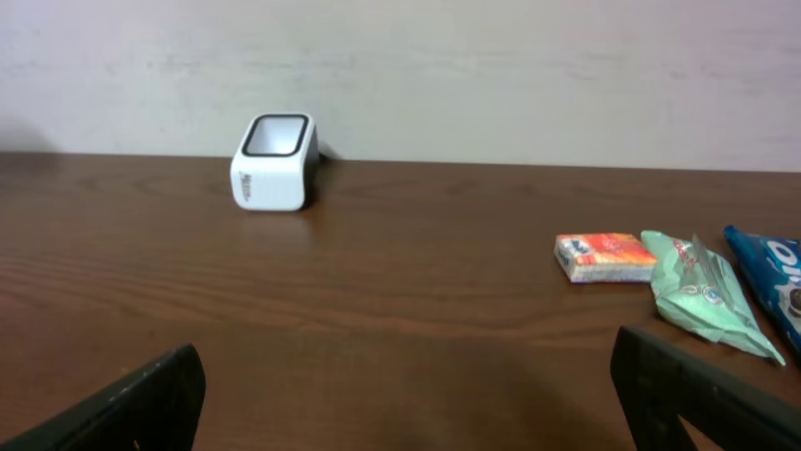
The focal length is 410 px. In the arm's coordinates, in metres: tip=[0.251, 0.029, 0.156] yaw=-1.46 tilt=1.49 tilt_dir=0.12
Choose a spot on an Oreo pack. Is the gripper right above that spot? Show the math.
Oreo pack: pixel (769, 256)
Where the gripper would land: below the picture
Gap right in the picture ≈ 0.314 m
Gap up in the picture ≈ 0.225 m
Picture right, in the arm's axes = (cos(yaw), sin(yaw)) = (cos(-1.46), sin(-1.46)) = (0.111, -0.994)
Picture up, in the arm's axes = (-sin(yaw), cos(yaw)) = (0.994, 0.111)
Move = gap right * picture right + gap up * picture up = 0.314 * (0.111, -0.994) + 0.225 * (0.994, 0.111) = (0.259, -0.287) m
Goal = tip + move = (0.251, 0.029) + (0.259, -0.287) = (0.510, -0.258) m
Distance to move = sqrt(0.259^2 + (-0.287)^2) = 0.387 m
Lined up (within 0.02 m)? 0.387 >= 0.02, so no
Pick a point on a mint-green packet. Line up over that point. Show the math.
Mint-green packet: pixel (716, 317)
Where the gripper would land: below the picture
Gap right in the picture ≈ 0.235 m
Gap up in the picture ≈ 0.165 m
Picture right, in the arm's axes = (cos(yaw), sin(yaw)) = (cos(-1.46), sin(-1.46)) = (0.111, -0.994)
Picture up, in the arm's axes = (-sin(yaw), cos(yaw)) = (0.994, 0.111)
Move = gap right * picture right + gap up * picture up = 0.235 * (0.111, -0.994) + 0.165 * (0.994, 0.111) = (0.190, -0.215) m
Goal = tip + move = (0.251, 0.029) + (0.190, -0.215) = (0.441, -0.186) m
Distance to move = sqrt(0.190^2 + (-0.215)^2) = 0.287 m
Lined up before moving (within 0.02 m)? 0.287 >= 0.02, so no
